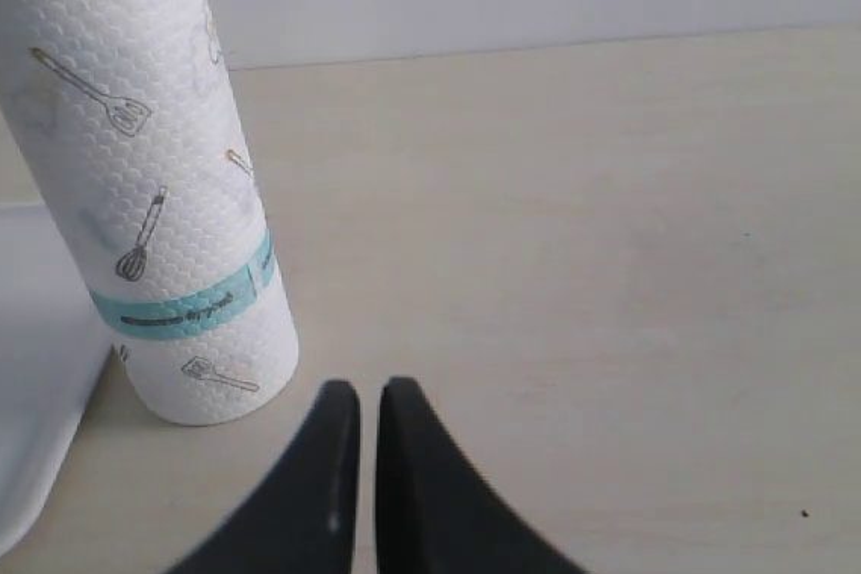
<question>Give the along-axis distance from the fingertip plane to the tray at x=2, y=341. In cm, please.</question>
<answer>around 26.0 centimeters</answer>
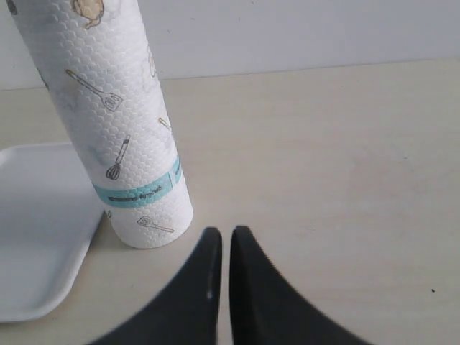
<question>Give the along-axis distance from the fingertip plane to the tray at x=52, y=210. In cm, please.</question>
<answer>around 25.7 centimeters</answer>
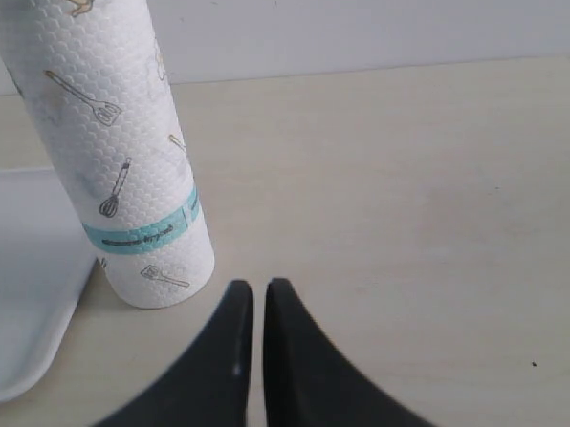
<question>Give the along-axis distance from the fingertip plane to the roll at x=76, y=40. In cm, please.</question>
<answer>around 13.6 centimeters</answer>
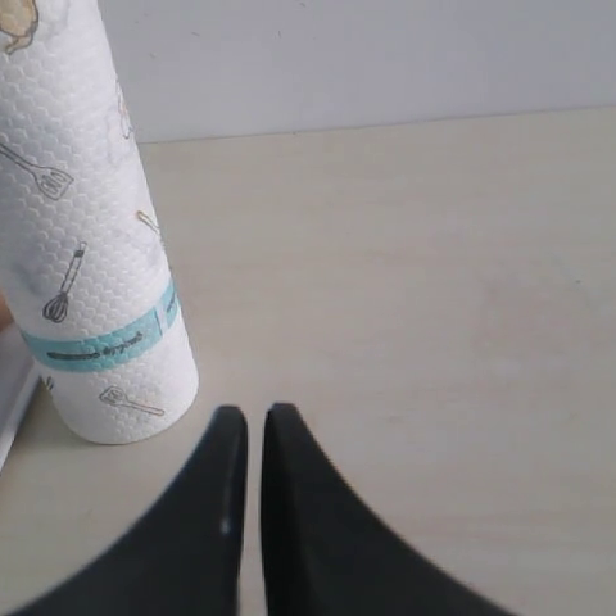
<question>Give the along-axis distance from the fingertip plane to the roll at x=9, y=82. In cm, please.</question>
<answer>around 13.6 centimeters</answer>
